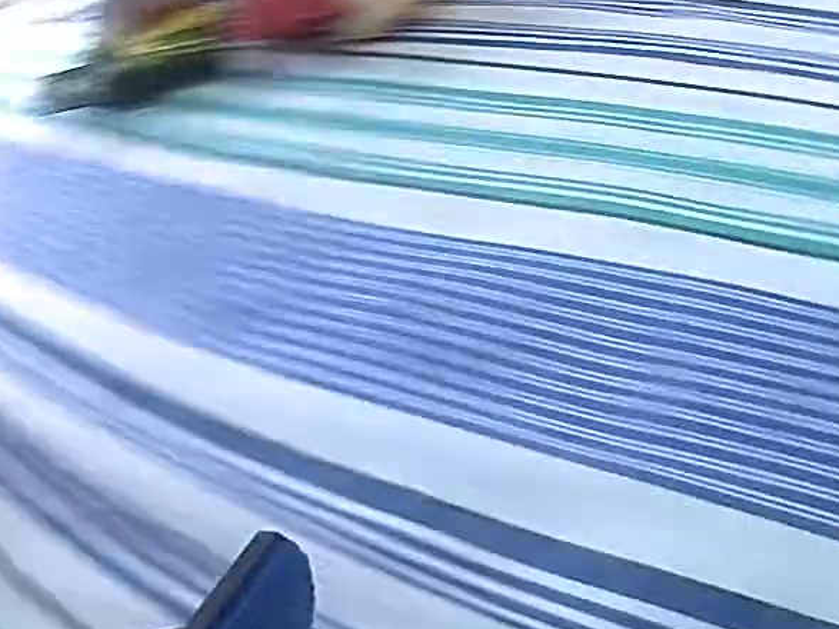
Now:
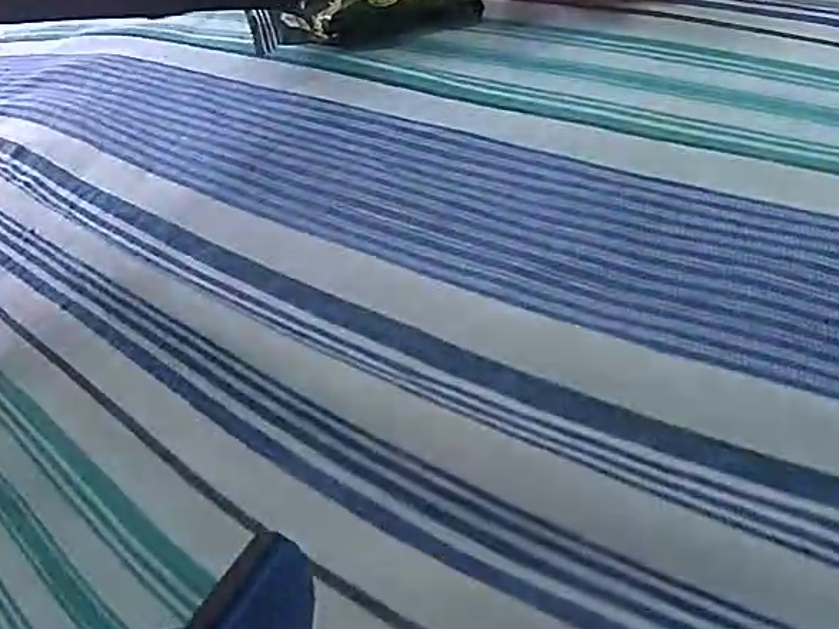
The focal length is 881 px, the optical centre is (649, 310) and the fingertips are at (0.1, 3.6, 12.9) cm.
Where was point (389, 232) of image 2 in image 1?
[103, 281]
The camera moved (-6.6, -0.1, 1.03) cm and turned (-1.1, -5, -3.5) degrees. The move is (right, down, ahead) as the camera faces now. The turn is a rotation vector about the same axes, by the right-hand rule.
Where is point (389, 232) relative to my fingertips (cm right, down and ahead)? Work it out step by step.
Same point in image 1: (103, 281)
Lens distortion: too large to triangulate
Depth by eye ≈ 21.8 cm
Right of the camera ≈ -6.7 cm
Down from the camera ≈ -2.0 cm
From the fingertips = (right, down, depth) − fingertips = (-6.7, -2.0, 21.8) − (0.1, 3.6, 12.9) = (-6.8, -5.6, 8.9) cm
Is that point where the fingertips would close? no
